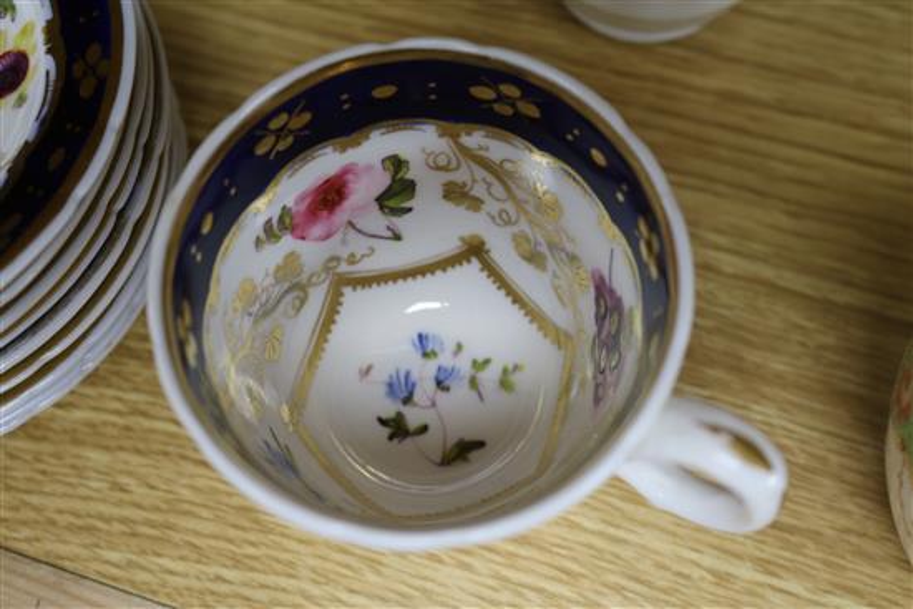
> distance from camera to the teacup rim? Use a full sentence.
From where the picture was taken, the teacup rim is about 0.213 m away.
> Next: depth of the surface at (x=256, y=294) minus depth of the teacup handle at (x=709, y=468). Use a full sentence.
Seen from the camera, the surface at (x=256, y=294) lies further off than the teacup handle at (x=709, y=468) by about 0.037 m.
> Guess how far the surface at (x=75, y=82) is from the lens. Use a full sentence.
The camera is separated from the surface at (x=75, y=82) by 0.246 m.
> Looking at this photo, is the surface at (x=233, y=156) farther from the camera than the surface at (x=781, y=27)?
No
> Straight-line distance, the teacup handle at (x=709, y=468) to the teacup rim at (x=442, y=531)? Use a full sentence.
In the real scene, the teacup handle at (x=709, y=468) and the teacup rim at (x=442, y=531) are separated by 0.043 m, point to point.
